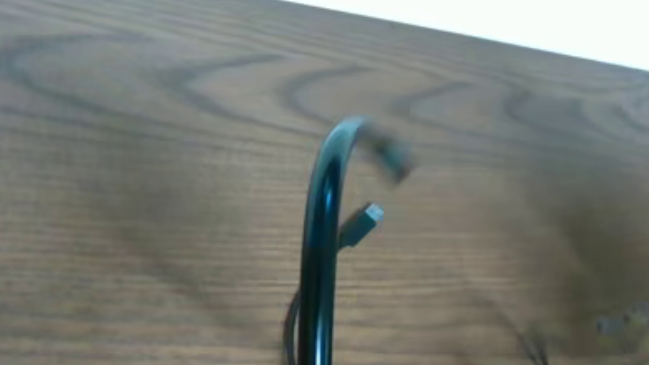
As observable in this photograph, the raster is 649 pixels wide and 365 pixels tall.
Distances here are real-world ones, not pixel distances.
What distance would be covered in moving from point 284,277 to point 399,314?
90 millimetres

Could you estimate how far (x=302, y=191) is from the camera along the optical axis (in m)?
0.402

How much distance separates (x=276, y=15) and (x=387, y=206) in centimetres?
19.2

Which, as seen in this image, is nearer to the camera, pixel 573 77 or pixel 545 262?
pixel 545 262

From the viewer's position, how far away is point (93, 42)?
39.0 cm

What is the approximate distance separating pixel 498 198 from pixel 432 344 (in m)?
0.161

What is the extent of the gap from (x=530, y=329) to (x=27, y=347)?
0.362 m

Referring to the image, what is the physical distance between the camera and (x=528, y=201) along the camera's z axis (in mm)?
498

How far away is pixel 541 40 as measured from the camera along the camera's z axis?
60.7cm

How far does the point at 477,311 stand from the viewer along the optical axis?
1.368 feet

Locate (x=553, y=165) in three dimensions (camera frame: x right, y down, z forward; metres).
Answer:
(0.224, -0.016, 0.537)

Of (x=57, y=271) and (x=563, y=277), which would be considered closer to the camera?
(x=57, y=271)

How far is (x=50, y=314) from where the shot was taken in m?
0.294

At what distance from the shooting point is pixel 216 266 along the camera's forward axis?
1.142 feet

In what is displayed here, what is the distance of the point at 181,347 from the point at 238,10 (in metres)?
0.282

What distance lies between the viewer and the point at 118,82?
15.07 inches

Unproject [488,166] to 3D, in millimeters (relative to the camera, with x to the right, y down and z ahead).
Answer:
(149, -14, 498)

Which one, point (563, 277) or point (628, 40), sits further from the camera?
point (628, 40)

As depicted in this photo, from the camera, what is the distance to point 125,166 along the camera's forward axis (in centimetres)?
35.5

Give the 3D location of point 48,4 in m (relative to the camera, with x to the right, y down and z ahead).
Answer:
(-0.198, -0.127, 0.389)

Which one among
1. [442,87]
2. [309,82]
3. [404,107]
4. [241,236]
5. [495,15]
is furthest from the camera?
[495,15]

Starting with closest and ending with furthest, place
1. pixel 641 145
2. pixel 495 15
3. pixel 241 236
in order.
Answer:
pixel 241 236 < pixel 495 15 < pixel 641 145

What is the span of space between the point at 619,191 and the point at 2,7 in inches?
22.59
